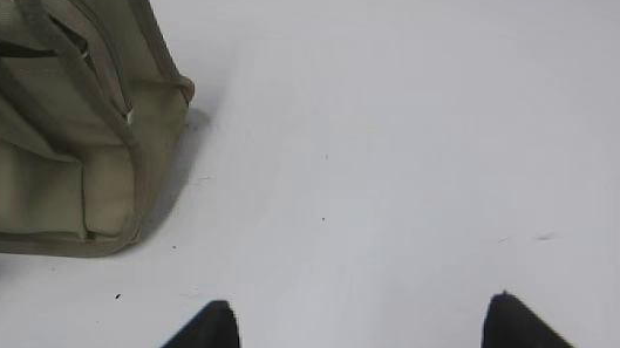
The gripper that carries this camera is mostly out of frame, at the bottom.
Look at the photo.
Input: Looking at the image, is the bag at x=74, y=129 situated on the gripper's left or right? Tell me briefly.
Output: Left.
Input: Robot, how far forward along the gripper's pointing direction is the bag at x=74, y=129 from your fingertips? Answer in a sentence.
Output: That'd be 0.224 meters.
